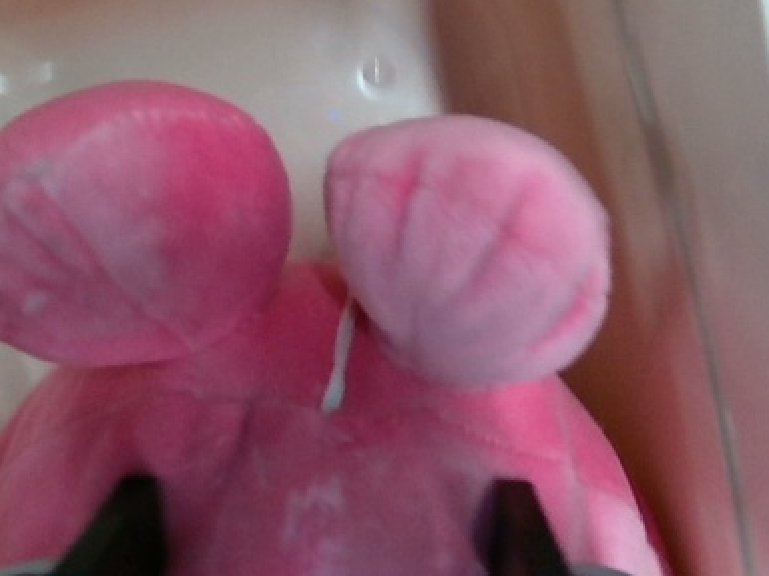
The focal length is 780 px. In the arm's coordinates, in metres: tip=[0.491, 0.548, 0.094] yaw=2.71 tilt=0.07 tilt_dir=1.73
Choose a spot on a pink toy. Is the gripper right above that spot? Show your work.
Pink toy: at (324, 432)
Going straight down, the gripper lands at: (333, 516)
Gap right in the image ≈ -0.001 m
Gap up in the image ≈ 0.022 m
Image right, in the arm's axes = (cos(yaw), sin(yaw)) = (cos(2.71), sin(2.71)) = (-0.908, 0.418)
Image up, in the arm's axes = (-sin(yaw), cos(yaw)) = (-0.418, -0.908)
Move = gap right * image right + gap up * image up = -0.001 * (-0.908, 0.418) + 0.022 * (-0.418, -0.908) = (-0.008, -0.020) m
Goal = tip + move = (0.491, 0.548) + (-0.008, -0.020) = (0.483, 0.528) m
Distance to move = sqrt((-0.008)^2 + (-0.020)^2) = 0.022 m
Lined up (within 0.02 m)? 0.022 >= 0.02, so no
